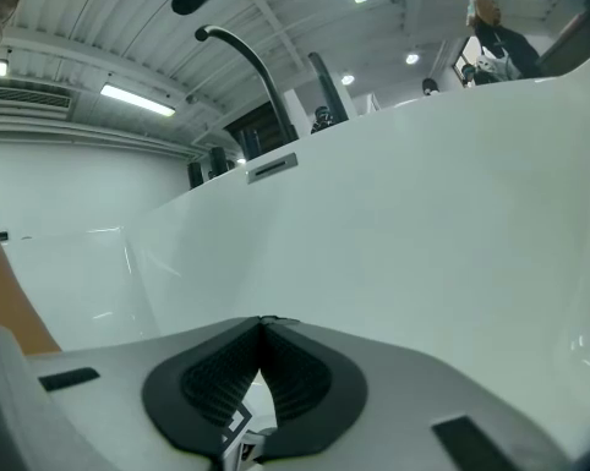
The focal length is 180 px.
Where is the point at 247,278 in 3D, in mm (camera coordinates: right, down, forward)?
(-98, 92, 378)

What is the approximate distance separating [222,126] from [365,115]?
148.42 inches

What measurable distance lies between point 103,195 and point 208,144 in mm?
2462

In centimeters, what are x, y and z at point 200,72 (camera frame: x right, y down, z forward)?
(-126.5, -235.4, 183.6)

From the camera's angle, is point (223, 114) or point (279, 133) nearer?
point (223, 114)

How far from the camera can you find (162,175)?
9.946 feet

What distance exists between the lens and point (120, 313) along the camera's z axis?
0.500 m

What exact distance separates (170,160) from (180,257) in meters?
4.018

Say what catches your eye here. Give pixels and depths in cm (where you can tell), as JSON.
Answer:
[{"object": "dark curved faucet", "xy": [251, 56], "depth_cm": 30.5}, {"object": "tub wall", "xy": [454, 198]}]

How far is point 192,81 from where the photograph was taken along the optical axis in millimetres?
1935

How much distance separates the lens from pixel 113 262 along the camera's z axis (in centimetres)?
51.8

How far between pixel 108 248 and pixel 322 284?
807mm

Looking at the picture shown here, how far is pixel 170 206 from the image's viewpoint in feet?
1.480

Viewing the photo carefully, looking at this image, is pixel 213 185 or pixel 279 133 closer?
pixel 213 185

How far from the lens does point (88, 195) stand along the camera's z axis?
1.729m

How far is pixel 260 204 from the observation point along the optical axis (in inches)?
13.59

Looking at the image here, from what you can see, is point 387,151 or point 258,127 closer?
point 387,151

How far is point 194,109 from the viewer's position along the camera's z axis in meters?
2.537
